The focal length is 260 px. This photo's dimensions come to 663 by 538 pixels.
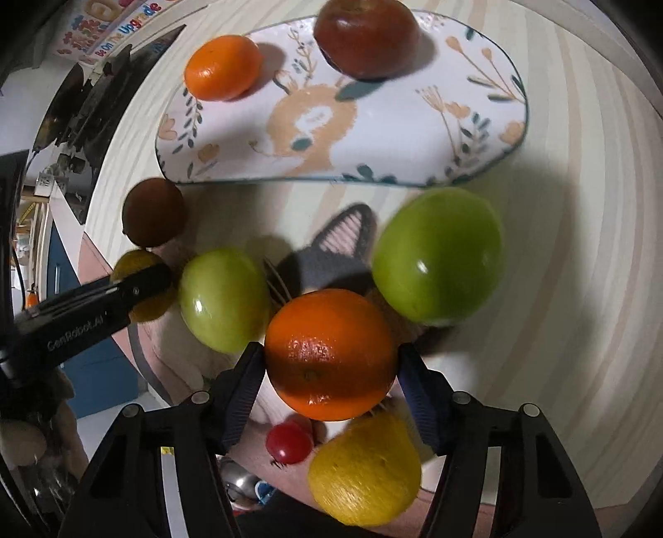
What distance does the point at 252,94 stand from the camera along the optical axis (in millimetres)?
154

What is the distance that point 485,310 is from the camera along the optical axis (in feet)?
0.40

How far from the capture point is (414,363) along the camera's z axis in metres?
0.09

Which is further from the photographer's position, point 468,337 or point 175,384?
point 175,384

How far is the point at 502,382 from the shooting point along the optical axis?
0.382 feet

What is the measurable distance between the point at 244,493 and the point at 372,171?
1497 millimetres

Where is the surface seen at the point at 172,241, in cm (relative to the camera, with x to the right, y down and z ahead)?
(-13.3, -3.4, 18.5)

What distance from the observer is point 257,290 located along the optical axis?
127 millimetres

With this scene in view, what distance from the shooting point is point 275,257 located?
156 millimetres

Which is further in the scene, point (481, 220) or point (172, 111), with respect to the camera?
point (172, 111)

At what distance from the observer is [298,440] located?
0.13 meters

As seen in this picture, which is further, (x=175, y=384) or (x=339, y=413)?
(x=175, y=384)

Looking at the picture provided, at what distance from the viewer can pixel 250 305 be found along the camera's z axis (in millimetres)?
123

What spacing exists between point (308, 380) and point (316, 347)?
0.01 metres

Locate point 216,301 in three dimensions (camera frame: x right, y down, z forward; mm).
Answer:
(-55, 10, 115)

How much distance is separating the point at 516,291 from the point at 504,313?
0.01 m

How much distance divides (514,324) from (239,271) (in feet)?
0.49
